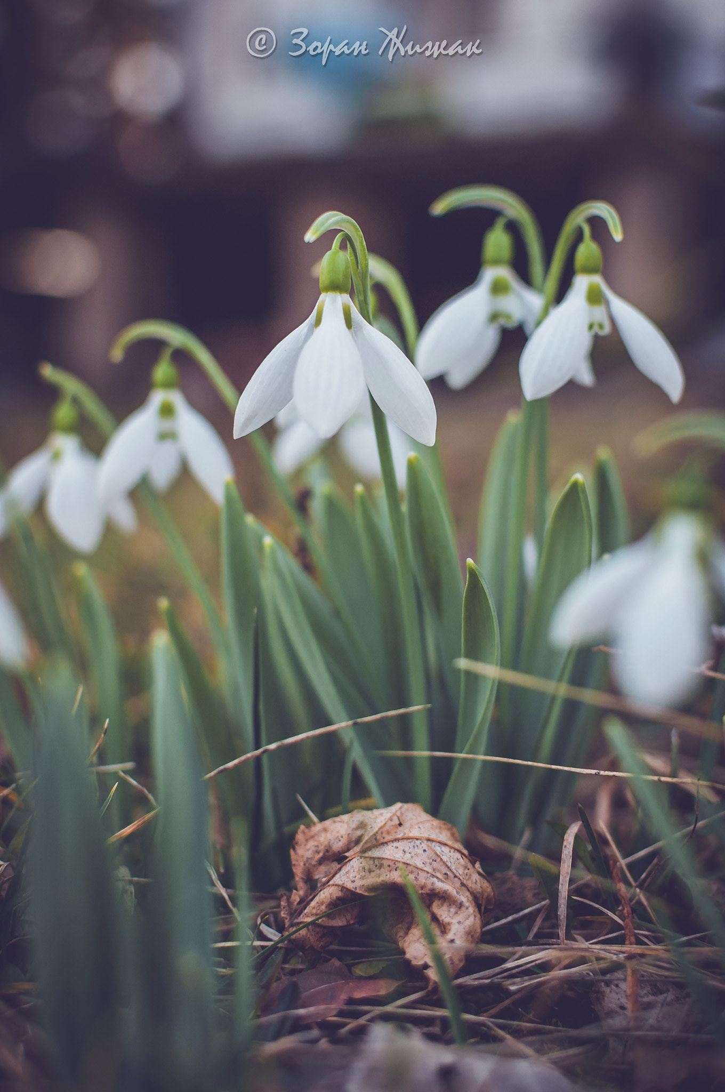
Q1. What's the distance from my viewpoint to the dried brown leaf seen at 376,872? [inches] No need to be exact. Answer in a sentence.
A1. Seen from the camera, the dried brown leaf seen at 376,872 lies at a depth of 7in.

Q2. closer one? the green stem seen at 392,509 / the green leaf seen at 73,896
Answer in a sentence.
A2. Measured from the camera, the closer of the green stem seen at 392,509 and the green leaf seen at 73,896 is the green leaf.

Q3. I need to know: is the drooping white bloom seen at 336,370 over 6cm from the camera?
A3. yes

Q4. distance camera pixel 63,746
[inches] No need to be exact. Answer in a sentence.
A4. From the viewpoint of this photo, pixel 63,746 is 5in away.

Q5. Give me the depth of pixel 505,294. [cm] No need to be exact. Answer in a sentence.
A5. Pixel 505,294 sits 20cm from the camera.

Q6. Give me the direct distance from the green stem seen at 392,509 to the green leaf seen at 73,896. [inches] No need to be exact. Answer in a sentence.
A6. The segment joining the green stem seen at 392,509 and the green leaf seen at 73,896 has a length of 4in.

